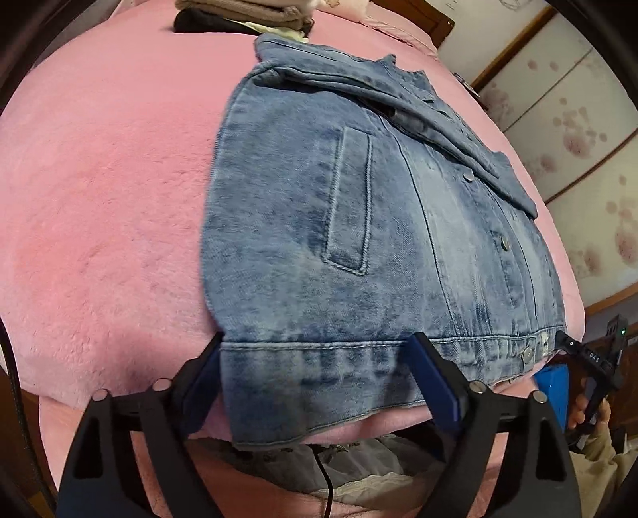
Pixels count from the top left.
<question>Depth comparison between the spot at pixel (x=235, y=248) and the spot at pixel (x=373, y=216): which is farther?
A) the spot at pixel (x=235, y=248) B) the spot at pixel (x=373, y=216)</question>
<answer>B</answer>
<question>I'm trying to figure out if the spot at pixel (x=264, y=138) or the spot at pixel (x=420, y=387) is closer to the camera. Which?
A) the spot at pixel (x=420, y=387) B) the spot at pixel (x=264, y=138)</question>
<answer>A</answer>
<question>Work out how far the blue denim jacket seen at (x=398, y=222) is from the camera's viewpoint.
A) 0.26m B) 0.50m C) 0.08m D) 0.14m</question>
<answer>D</answer>
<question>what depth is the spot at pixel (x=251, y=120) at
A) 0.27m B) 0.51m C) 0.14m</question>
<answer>C</answer>
